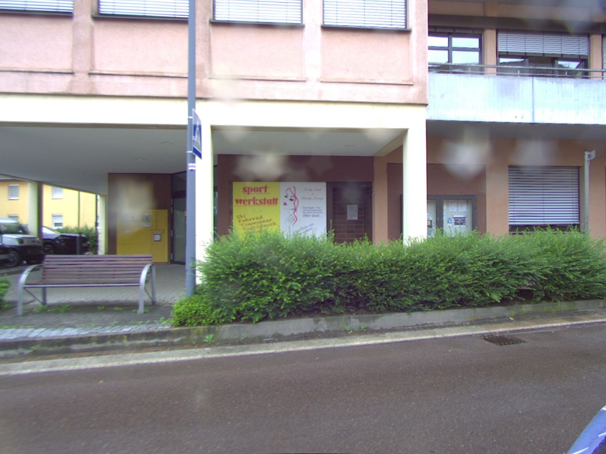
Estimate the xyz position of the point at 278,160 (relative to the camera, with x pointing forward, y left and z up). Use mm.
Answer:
(9490, 621, 1601)

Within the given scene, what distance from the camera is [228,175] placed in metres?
9.43

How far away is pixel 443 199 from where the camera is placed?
31.5 feet

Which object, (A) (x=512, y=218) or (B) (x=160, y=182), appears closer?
(A) (x=512, y=218)

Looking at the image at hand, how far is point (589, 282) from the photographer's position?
656cm

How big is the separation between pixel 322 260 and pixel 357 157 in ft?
16.1

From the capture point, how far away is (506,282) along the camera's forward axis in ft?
20.3

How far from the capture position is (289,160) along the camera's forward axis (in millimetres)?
9525

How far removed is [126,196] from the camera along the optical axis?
40.8 ft

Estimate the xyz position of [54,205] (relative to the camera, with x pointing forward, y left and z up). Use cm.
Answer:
(3512, 2277, 189)

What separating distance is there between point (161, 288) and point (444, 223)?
23.0ft

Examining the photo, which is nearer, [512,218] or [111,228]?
[512,218]

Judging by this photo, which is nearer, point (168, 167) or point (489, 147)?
point (489, 147)

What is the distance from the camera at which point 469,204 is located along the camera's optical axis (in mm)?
9903

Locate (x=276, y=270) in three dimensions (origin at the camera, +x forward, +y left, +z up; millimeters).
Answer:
(5191, 366, -571)

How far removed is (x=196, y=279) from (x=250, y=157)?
4.74 m

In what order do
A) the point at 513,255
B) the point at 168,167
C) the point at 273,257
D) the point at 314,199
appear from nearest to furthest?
the point at 273,257 → the point at 513,255 → the point at 314,199 → the point at 168,167

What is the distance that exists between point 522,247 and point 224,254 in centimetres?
489

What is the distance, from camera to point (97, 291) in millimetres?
7441

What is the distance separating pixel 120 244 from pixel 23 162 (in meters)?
3.41

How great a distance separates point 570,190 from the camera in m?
10.1

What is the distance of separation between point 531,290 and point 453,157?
3.98m

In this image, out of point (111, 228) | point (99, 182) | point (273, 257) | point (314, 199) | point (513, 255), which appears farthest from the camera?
point (99, 182)
